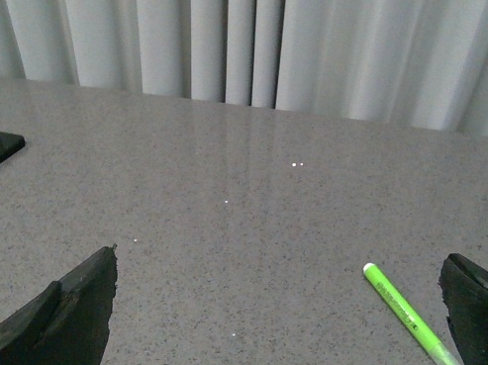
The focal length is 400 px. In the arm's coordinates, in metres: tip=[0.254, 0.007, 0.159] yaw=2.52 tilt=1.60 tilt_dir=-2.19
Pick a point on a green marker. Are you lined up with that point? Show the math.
Green marker: at (429, 340)
Going straight down, the gripper lands: below the image
Gap right in the image ≈ 0.159 m
Gap up in the image ≈ 0.147 m
Image right, in the arm's axes = (cos(yaw), sin(yaw)) = (cos(2.52), sin(2.52)) = (-0.813, 0.582)
Image up, in the arm's axes = (-sin(yaw), cos(yaw)) = (-0.582, -0.813)
Move = gap right × image right + gap up × image up = 0.159 × (-0.813, 0.582) + 0.147 × (-0.582, -0.813) = (-0.215, -0.027) m
Goal = tip + move = (0.254, 0.007) + (-0.215, -0.027) = (0.039, -0.020) m
Distance to move = √((-0.215)² + (-0.027)²) = 0.217 m
Lined up (within 0.02 m)? 0.217 ≥ 0.02, so no
